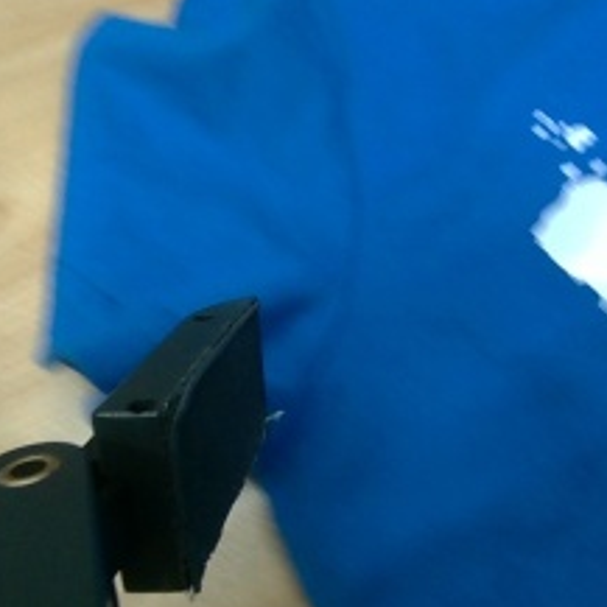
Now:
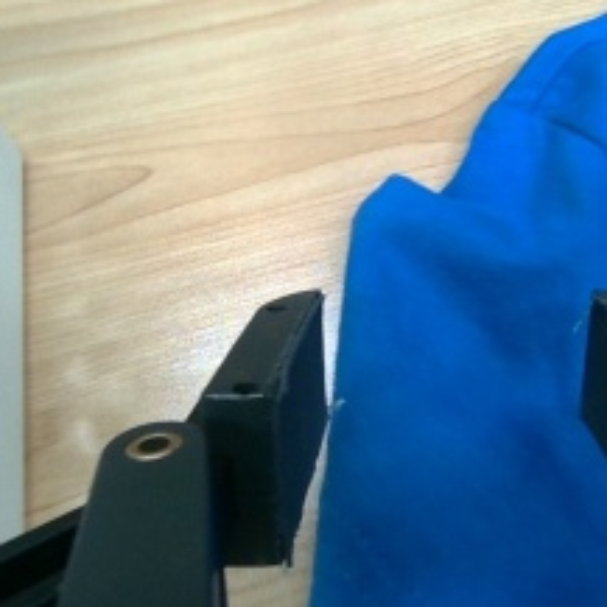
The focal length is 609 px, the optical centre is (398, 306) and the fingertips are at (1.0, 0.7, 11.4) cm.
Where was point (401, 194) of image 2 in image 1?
[121, 36]
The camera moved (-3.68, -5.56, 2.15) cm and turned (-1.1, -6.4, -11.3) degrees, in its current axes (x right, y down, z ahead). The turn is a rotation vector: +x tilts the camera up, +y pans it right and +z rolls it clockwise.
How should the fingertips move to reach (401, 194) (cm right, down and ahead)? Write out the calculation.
Same point in image 1: (121, 36)
Lens distortion: small
With the camera's turn undone = (121, 36) rotated by (1.1, 6.4, 11.3) degrees = (253, -9)
Parallax in y = -9 - 194 = -203 px
Pixels from centre = -9 - 306 = -315 px
Depth = (focal length × move down - pixels from centre × move ahead) / parallax = (609 × (-5.56) - (-315) × 2.15) / (-203) = (-3386.04 - (-677.25)) / (-203) = -2708.79 / (-203) = 13.3 cm
Right of the camera = (x - centre x) × depth / focal length = (401 - 398) × 13.3 / 609 = 0.1 cm
Down from the camera = (y - centre y) × depth / focal length = (194 - 306) × 13.3 / 609 = -2.4 cm
Offset = (right, down, depth) - fingertips = (0.1, -2.4, 13.3) - (1.0, 0.7, 11.4) = (-0.9, -3.1, 1.9) cm
Between the fingers? no
